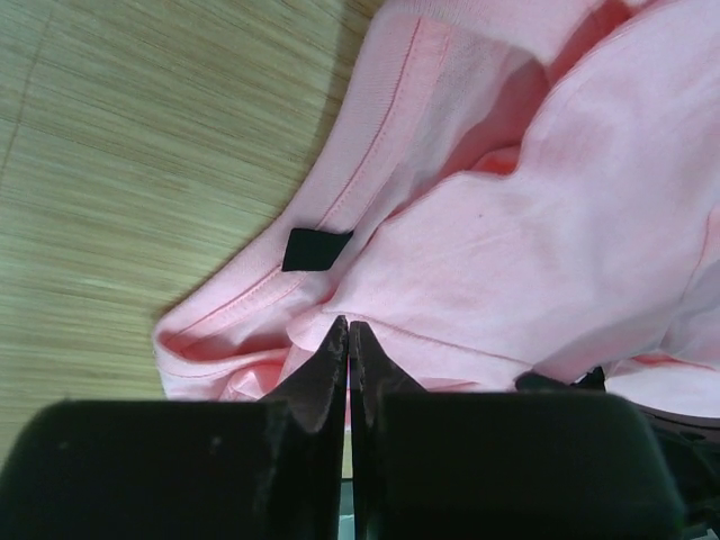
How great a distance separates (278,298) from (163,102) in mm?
79

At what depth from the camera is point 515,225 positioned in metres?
0.15

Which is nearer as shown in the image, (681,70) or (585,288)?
(681,70)

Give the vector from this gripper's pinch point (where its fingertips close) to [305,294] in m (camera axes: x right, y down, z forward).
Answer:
(-0.017, -0.010, 0.013)

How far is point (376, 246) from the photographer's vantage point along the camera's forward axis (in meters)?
0.15

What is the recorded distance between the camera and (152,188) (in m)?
0.12

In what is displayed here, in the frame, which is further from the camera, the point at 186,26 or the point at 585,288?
the point at 585,288

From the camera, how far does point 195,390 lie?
7.57 inches

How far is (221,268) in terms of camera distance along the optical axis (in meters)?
0.15

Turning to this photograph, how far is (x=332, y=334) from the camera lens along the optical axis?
0.13 meters

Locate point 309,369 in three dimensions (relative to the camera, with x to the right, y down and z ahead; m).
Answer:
(-0.011, 0.022, 0.098)

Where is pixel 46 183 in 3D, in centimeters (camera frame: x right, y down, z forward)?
(-8.2, -2.3, 11.3)

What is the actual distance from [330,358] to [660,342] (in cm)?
21.1

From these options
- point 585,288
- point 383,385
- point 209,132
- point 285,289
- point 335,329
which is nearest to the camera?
point 383,385

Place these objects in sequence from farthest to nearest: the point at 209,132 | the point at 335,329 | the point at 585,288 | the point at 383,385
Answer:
the point at 585,288 → the point at 335,329 → the point at 209,132 → the point at 383,385

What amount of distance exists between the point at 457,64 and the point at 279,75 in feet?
0.14

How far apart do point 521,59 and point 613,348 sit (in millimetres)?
180

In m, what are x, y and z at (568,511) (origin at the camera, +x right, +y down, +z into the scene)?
(0.014, 0.016, 0.029)

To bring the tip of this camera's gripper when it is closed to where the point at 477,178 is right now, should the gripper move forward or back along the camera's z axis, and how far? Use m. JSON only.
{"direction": "back", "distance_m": 0.020}

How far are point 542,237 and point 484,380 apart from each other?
0.371ft

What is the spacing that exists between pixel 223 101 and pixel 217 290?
71 millimetres

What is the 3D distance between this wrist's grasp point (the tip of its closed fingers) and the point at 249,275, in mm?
39

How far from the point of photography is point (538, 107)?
0.391ft

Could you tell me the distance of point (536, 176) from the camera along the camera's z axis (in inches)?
5.03

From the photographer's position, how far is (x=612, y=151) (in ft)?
0.42

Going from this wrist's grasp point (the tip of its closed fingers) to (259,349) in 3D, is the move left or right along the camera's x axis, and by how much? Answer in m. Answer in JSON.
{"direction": "left", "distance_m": 0.039}
